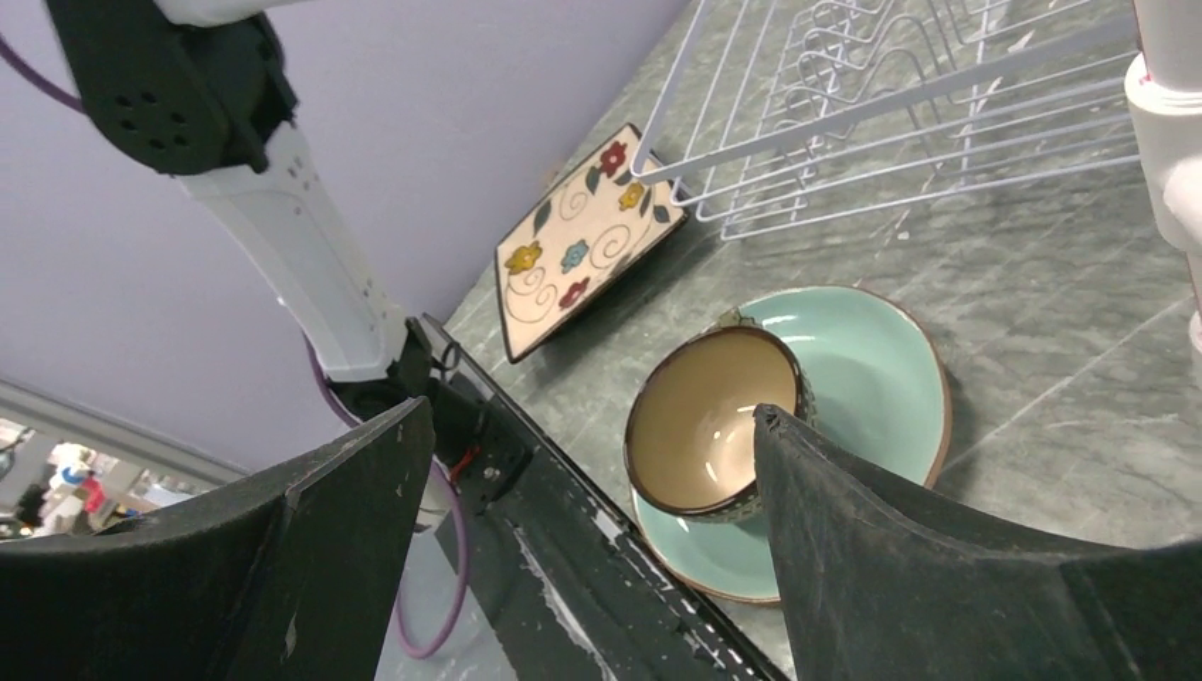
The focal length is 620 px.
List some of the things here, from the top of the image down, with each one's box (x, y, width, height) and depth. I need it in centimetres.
1. white wire dish rack: [632, 0, 506, 240]; 56.4 cm
2. floral square plate: [495, 123, 194, 240]; 60.9 cm
3. light green plate: [634, 287, 317, 316]; 34.2 cm
4. brown bowl: [624, 326, 185, 196]; 37.4 cm

